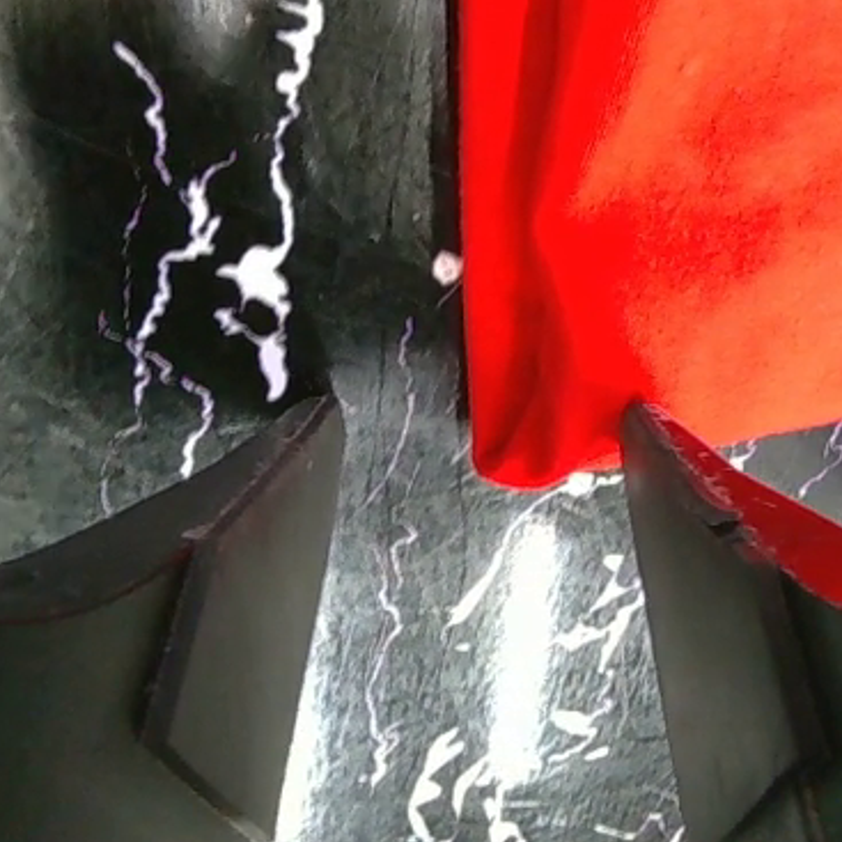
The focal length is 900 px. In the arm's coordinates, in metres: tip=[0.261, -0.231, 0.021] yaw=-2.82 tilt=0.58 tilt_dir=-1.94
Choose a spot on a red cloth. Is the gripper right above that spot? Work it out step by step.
Red cloth: at (840, 42)
Spot straight below the gripper: (463, 411)
Error right in the image ≈ 0.064 m
Error up in the image ≈ 0.060 m
Image right, in the arm's axes = (cos(yaw), sin(yaw)) = (cos(-2.82), sin(-2.82)) = (-0.949, -0.316)
Image up, in the arm's axes = (-sin(yaw), cos(yaw)) = (0.316, -0.949)
Move = error right × image right + error up × image up = 0.064 × (-0.949, -0.316) + 0.060 × (0.316, -0.949) = (-0.042, -0.077) m
Target = tip + move = (0.261, -0.231) + (-0.042, -0.077) = (0.219, -0.308) m
Length of the move = √((-0.042)² + (-0.077)²) = 0.088 m
Lined up (within 0.02 m)? 0.088 ≥ 0.02, so no
